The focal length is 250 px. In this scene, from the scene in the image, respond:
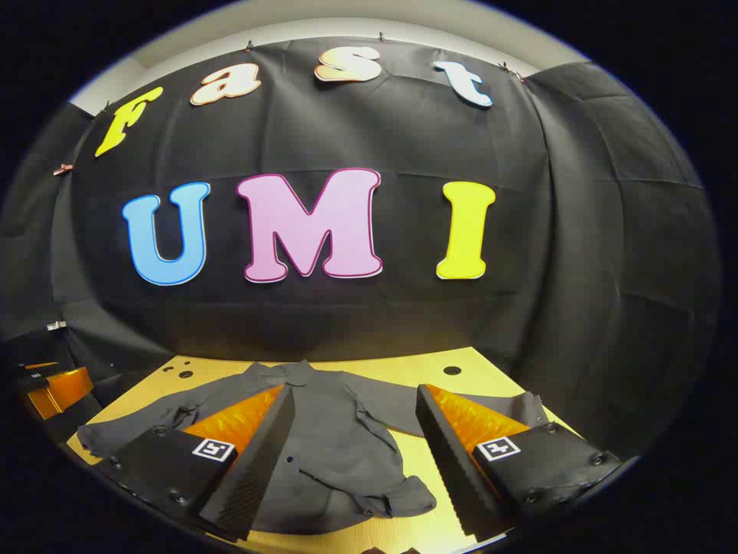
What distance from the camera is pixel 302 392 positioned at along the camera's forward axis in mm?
574

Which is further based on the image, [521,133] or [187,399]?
[521,133]

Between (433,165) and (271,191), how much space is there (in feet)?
1.54

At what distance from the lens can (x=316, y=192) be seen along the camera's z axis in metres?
0.60

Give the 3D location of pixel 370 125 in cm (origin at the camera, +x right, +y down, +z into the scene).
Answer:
(1.2, -49.0, 58.4)

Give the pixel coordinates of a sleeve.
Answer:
(381,462)

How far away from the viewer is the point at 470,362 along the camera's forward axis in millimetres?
714

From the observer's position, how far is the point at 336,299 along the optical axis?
69.6cm

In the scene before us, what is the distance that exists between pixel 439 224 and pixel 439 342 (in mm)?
451

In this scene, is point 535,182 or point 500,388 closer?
point 500,388

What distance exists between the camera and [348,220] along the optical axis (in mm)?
635

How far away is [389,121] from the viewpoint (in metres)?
0.59

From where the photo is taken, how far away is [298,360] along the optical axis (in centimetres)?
74.3

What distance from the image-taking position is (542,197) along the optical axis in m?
0.77

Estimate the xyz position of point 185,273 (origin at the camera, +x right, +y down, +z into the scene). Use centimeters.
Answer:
(-52.9, -1.5, 57.3)

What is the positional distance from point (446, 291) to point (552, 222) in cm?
60.7

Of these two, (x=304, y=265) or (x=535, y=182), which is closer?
(x=304, y=265)

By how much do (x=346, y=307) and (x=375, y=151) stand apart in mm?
516
